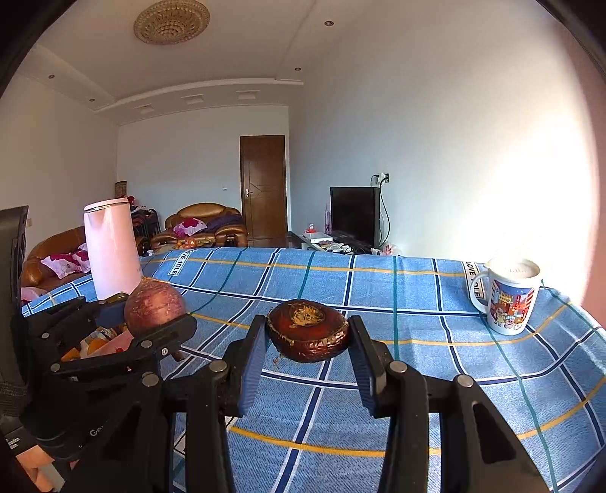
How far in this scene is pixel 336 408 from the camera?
17.6 cm

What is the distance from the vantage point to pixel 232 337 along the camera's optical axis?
286mm

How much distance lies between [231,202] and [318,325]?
14.394 feet

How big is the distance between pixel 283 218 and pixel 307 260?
4.246 metres

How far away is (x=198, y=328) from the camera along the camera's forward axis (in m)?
0.301

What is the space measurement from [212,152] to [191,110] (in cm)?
104.7

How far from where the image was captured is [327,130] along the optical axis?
8.035 ft

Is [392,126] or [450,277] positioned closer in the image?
[450,277]

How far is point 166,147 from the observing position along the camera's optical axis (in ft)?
11.120

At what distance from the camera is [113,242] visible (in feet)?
1.184

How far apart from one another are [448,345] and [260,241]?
13.769 ft

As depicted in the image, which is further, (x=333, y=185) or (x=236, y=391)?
(x=333, y=185)

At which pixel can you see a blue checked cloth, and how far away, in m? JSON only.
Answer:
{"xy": [425, 358], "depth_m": 0.226}

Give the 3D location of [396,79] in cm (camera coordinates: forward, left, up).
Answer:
(119.2, -64.6, 129.4)

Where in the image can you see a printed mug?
(509, 300)

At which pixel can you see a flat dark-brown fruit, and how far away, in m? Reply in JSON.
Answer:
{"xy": [309, 330], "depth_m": 0.104}

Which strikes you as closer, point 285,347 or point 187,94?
point 285,347

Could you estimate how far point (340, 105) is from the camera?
2.047m

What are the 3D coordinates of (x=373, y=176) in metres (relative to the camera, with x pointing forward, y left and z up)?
(1.662, -0.522, 0.653)

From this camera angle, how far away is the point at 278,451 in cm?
13.5
